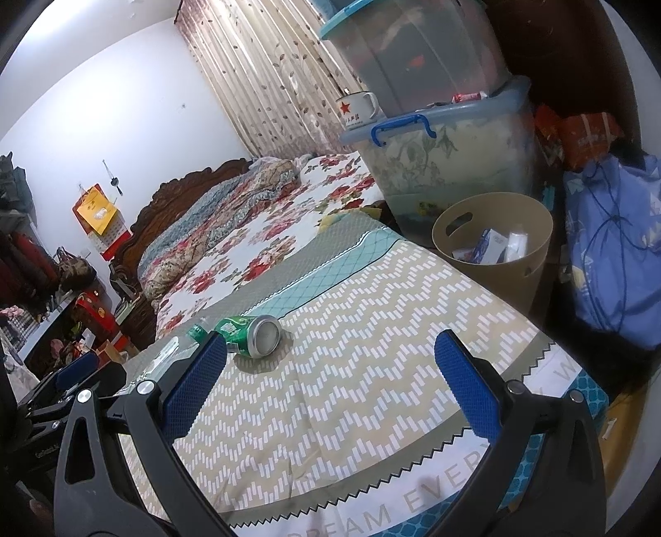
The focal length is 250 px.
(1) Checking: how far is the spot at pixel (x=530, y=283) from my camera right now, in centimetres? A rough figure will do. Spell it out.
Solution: Thirty centimetres
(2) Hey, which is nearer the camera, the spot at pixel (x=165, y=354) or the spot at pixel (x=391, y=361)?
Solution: The spot at pixel (x=391, y=361)
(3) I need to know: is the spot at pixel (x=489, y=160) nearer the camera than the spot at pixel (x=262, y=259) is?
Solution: Yes
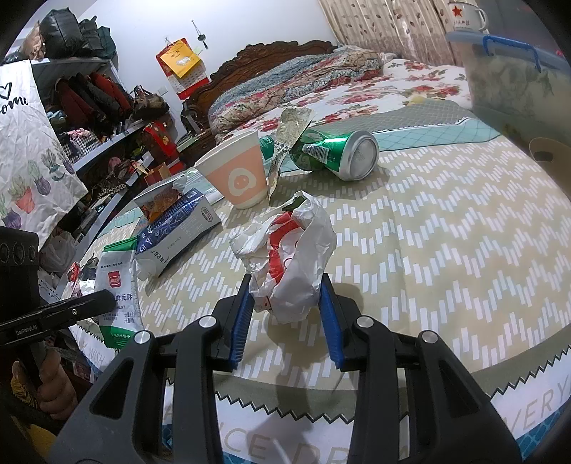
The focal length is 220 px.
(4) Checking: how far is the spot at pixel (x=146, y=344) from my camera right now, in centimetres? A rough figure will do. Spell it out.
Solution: Six centimetres
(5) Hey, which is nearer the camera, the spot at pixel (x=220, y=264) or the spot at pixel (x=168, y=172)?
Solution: The spot at pixel (x=220, y=264)
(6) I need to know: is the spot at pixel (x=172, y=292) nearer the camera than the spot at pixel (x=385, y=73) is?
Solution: Yes
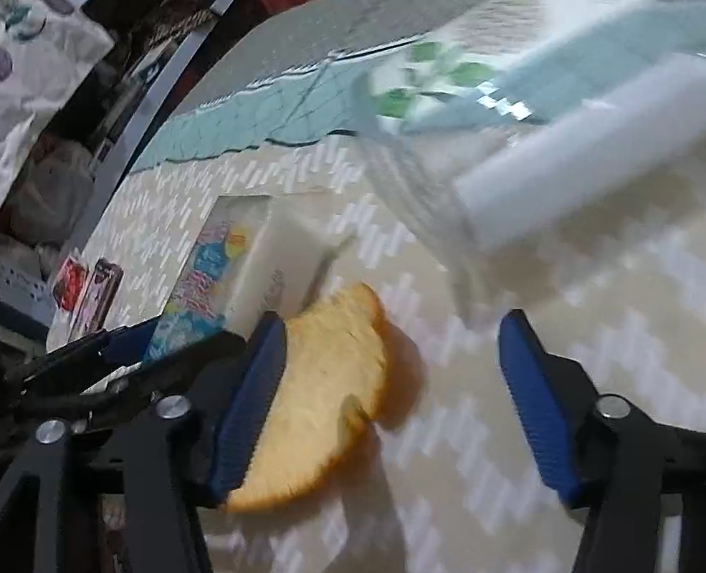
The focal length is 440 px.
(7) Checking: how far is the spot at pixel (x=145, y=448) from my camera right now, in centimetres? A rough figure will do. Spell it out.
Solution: Seven centimetres
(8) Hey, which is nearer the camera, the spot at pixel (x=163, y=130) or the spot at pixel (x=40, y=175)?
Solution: The spot at pixel (x=163, y=130)
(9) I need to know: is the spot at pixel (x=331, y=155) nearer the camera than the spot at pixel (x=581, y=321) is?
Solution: No
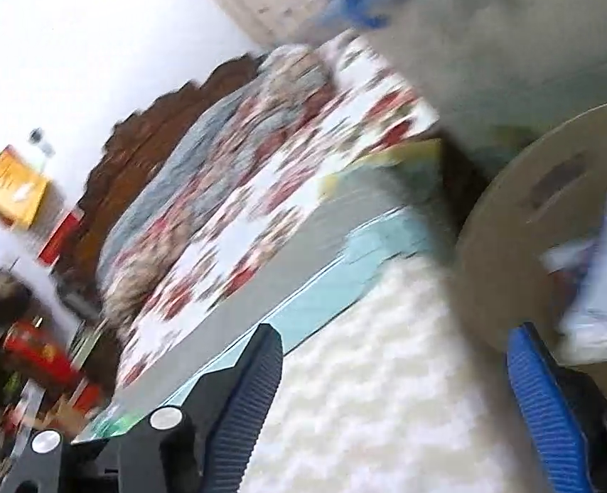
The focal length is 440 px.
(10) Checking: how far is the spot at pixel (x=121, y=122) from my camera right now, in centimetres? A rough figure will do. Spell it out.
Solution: Two hundred twenty-eight centimetres
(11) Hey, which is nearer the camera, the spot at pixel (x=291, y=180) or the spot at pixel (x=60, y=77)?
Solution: The spot at pixel (x=291, y=180)
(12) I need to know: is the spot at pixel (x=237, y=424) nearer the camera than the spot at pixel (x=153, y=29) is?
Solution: Yes
